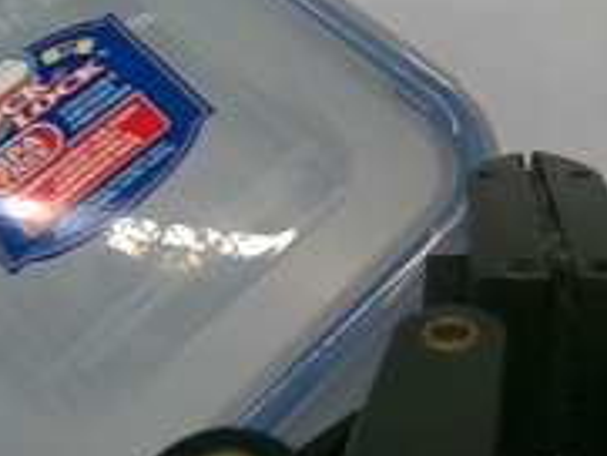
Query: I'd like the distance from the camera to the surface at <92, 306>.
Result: 0.165 m.
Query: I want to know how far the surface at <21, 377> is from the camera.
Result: 0.160 m.
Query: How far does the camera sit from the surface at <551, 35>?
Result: 0.171 m.
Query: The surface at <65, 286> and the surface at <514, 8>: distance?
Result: 0.123 m.
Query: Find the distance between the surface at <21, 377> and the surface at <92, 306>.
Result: 0.018 m.
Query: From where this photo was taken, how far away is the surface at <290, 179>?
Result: 0.168 m.
